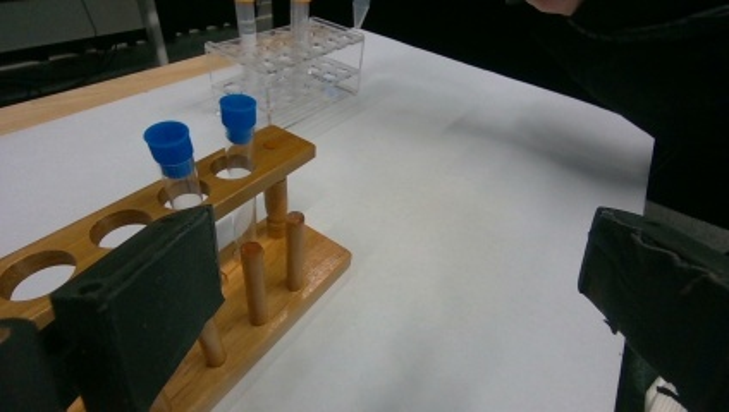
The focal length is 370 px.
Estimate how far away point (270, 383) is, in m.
0.195
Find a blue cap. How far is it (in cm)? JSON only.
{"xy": [236, 103], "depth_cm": 16.9}
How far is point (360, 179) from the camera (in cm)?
33.8
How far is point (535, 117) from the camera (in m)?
0.473
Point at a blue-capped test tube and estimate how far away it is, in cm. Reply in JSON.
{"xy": [167, 133], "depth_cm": 14.6}
